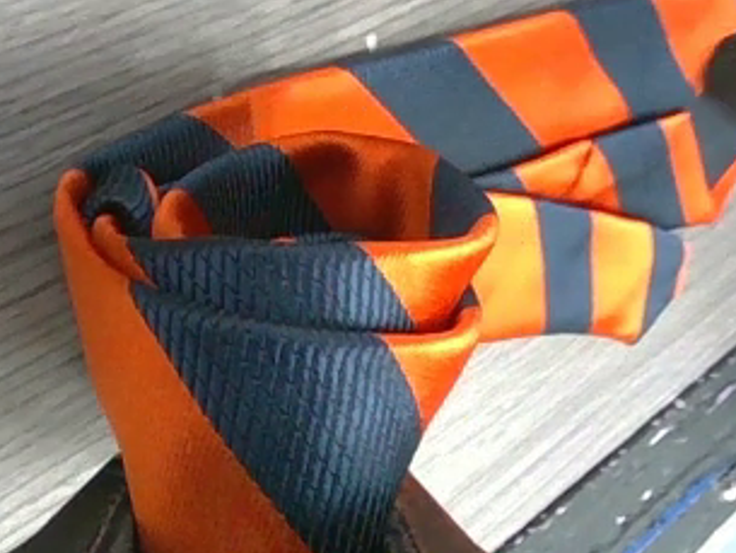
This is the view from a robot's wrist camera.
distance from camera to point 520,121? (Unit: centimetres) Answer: roughly 22.3 cm
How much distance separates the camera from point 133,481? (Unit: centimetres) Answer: roughly 11.0 cm
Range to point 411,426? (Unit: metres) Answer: roughly 0.111 m
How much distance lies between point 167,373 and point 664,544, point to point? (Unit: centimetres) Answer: roughly 35.7 cm
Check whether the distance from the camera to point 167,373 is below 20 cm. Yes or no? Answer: yes
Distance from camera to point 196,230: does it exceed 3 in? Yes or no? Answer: yes
